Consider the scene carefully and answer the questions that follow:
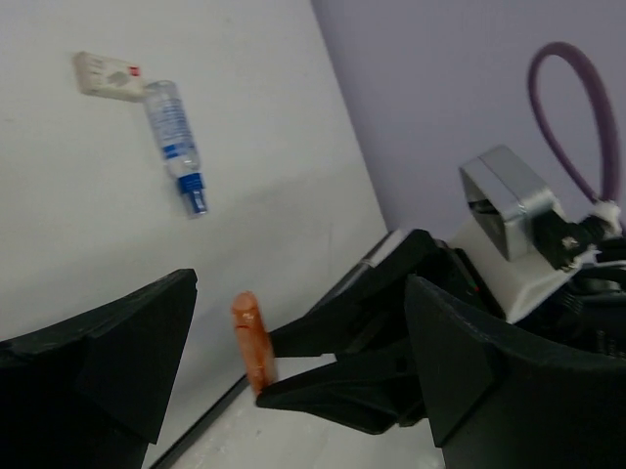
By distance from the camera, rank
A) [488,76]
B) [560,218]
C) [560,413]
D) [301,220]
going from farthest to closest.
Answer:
[488,76], [301,220], [560,218], [560,413]

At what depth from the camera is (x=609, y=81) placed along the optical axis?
23.39 inches

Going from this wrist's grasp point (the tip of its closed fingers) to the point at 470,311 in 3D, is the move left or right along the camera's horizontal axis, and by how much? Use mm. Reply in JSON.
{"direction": "right", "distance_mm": 48}

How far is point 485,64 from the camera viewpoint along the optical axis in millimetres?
663

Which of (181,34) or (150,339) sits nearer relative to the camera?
(150,339)

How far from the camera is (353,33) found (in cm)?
74.5

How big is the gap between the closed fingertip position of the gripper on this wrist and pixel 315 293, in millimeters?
399

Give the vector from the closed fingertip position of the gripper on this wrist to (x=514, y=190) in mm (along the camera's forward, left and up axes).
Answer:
(16, -93, 37)

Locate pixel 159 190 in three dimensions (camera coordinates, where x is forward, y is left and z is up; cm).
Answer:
(36.2, 14.5, 4.6)

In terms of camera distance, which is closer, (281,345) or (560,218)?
(560,218)

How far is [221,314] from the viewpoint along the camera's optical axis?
393 millimetres

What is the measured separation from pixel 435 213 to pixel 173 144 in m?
0.57

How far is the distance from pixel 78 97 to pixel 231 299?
23.1 cm

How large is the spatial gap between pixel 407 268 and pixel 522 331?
124mm

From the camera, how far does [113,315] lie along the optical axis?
0.10 m

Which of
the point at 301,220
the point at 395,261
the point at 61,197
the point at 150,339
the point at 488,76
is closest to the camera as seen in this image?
the point at 150,339

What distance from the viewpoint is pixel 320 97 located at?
0.68 meters

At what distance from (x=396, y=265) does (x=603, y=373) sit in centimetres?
17.0

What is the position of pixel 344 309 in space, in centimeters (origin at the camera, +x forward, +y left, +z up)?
(22.0, -1.8, -4.1)

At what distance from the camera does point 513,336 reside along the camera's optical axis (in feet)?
0.27

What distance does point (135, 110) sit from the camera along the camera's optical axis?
0.36m

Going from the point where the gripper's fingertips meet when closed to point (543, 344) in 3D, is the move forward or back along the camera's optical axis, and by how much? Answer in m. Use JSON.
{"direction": "back", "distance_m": 0.070}

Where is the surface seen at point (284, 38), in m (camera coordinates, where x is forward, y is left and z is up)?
(0.620, 0.047, 0.324)

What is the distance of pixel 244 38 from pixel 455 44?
38.3 centimetres

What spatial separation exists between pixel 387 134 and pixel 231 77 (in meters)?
0.39

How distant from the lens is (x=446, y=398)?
100mm

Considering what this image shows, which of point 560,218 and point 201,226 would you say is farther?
point 201,226
